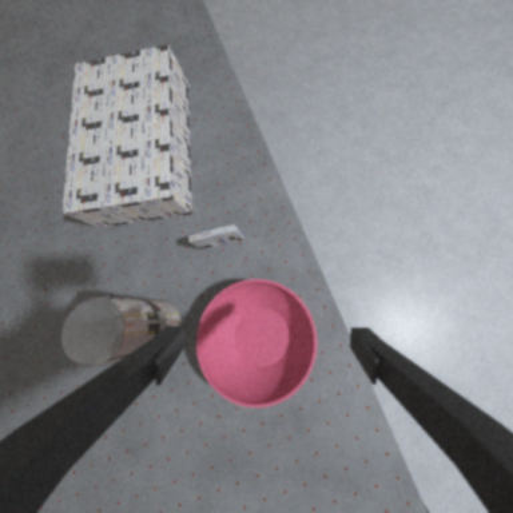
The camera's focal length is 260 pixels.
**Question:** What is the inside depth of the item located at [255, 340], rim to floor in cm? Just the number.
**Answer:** 4

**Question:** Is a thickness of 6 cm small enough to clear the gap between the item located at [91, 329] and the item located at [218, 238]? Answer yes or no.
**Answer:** yes

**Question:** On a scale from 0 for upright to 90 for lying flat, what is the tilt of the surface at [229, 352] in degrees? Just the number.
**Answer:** 50

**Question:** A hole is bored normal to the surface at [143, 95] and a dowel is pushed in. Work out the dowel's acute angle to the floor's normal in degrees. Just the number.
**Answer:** 0

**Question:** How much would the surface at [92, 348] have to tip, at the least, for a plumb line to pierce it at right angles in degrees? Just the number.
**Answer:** 0

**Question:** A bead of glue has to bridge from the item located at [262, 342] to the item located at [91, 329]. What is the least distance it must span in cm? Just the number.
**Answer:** 4

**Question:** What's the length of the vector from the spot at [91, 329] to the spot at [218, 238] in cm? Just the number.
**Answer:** 17

